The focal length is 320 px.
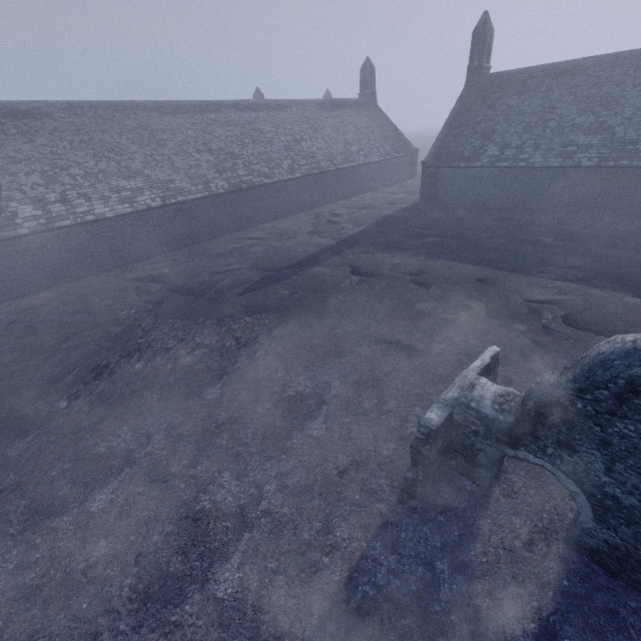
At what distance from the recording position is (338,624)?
464 centimetres

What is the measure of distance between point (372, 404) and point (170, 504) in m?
4.94

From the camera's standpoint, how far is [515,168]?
23203mm

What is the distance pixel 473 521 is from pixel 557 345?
262 inches

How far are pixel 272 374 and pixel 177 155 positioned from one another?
20.6 meters

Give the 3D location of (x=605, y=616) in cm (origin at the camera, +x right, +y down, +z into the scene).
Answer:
(399, 414, 449)

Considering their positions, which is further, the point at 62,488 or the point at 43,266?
the point at 43,266

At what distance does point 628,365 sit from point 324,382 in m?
6.54

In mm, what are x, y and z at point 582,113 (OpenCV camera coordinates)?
(17710, -13985, 21672)

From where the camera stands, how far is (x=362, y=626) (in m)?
4.60

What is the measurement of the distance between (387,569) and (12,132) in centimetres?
2688

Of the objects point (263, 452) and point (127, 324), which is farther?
point (127, 324)

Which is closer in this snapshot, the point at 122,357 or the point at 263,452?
the point at 263,452

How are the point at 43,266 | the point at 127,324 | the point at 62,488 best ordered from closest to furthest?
the point at 62,488 < the point at 127,324 < the point at 43,266

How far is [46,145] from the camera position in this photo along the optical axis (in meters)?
18.7

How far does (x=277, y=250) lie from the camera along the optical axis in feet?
65.0

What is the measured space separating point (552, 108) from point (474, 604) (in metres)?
30.2

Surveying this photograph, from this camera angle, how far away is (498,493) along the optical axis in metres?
6.06

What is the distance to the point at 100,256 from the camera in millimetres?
19016

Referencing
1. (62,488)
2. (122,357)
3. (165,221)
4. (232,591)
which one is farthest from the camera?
(165,221)

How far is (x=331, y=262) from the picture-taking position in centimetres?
1727

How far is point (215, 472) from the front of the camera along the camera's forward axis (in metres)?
6.93

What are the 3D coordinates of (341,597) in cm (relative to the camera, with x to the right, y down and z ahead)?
(31, 424, 491)
